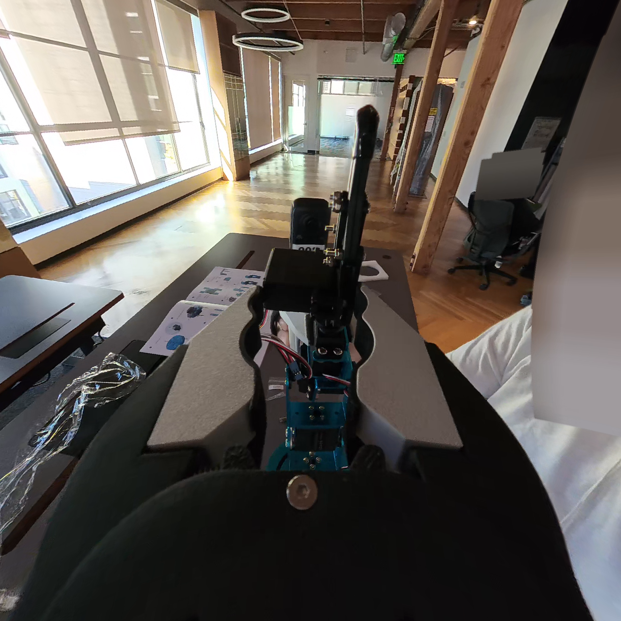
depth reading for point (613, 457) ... 227 mm
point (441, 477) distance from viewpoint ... 56 mm
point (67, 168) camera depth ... 3234 mm
